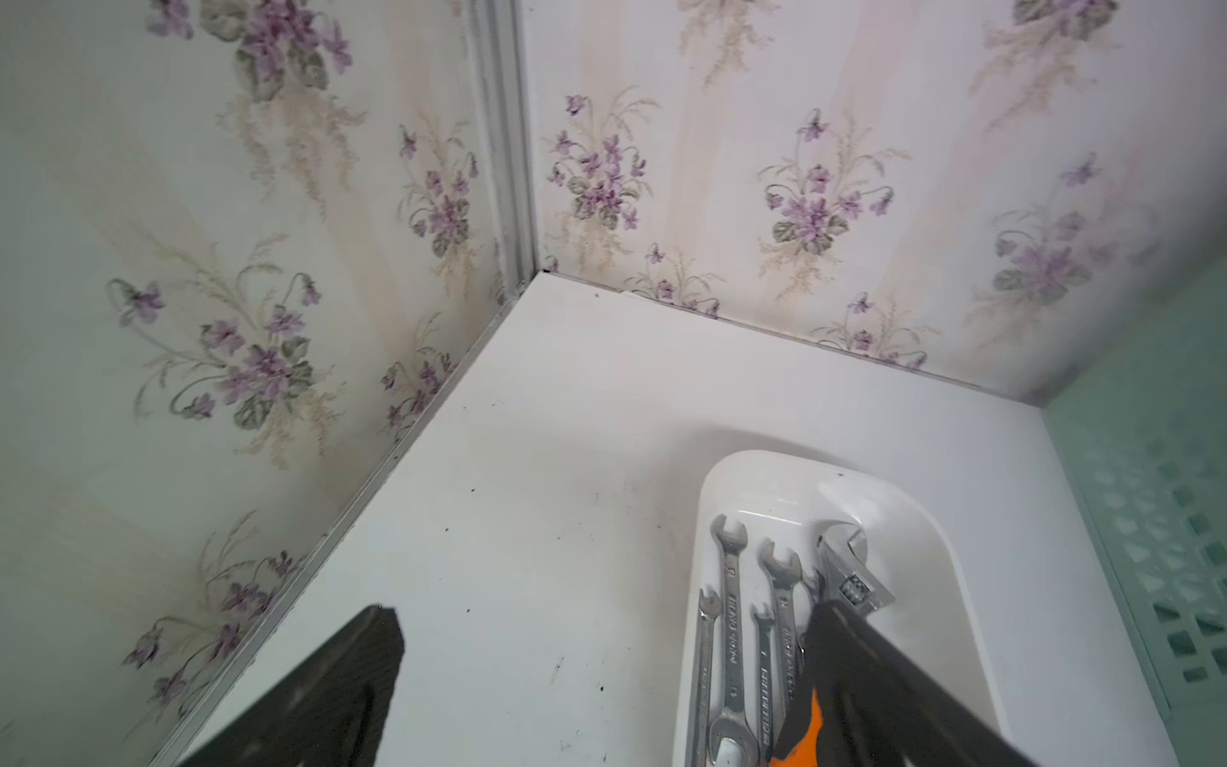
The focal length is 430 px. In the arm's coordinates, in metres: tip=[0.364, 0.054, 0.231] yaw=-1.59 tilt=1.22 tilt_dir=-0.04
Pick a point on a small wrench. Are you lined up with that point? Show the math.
Small wrench: at (764, 619)
Spot straight below the gripper: (589, 737)
Error right in the image ≈ 0.124 m
Error up in the image ≈ 0.063 m
Image right, in the arm's axes = (cos(yaw), sin(yaw)) = (cos(-1.59), sin(-1.59)) = (-0.019, -1.000)
Image up, in the arm's axes = (-sin(yaw), cos(yaw)) = (1.000, -0.019)
Move = error right · image right + error up · image up = 0.124 · (-0.019, -1.000) + 0.063 · (1.000, -0.019) = (0.061, -0.125) m
New position = tip + move = (0.364, 0.054) + (0.061, -0.125) = (0.425, -0.071) m
Distance to move = √(0.061² + (-0.125)²) = 0.139 m
Lined up (within 0.02 m)? 0.139 ≥ 0.02, so no
